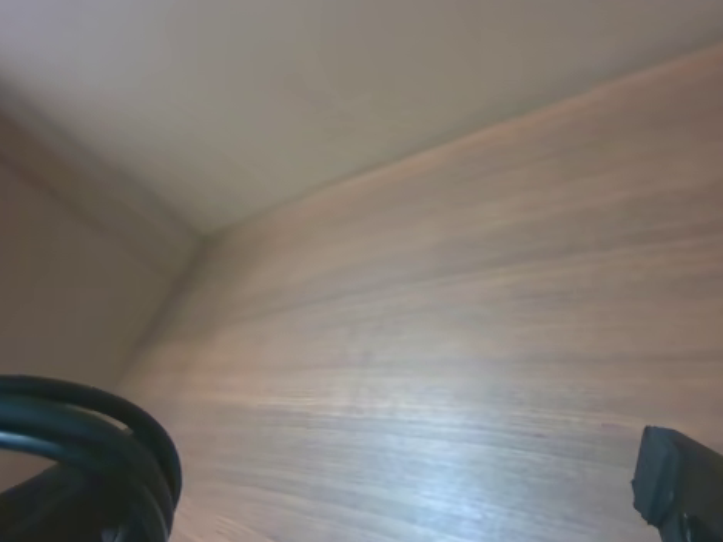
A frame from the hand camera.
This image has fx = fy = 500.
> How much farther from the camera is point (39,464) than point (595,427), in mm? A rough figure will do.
Along the optical axis, point (39,464) lies beyond point (595,427) by 566 millimetres.
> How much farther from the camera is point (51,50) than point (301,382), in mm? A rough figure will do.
Along the optical axis, point (51,50) lies beyond point (301,382) by 237 millimetres.
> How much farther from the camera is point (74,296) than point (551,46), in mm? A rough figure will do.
Along the optical axis, point (74,296) lies beyond point (551,46) by 435 millimetres.
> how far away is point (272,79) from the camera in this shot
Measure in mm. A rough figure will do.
In camera coordinates, point (272,79) has a depth of 700 millimetres.
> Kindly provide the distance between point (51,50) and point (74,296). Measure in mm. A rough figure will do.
Taking depth into account, point (51,50) and point (74,296) are 416 millimetres apart.
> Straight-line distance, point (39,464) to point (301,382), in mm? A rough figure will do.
In the real scene, point (39,464) and point (301,382) are separated by 596 millimetres, point to point.
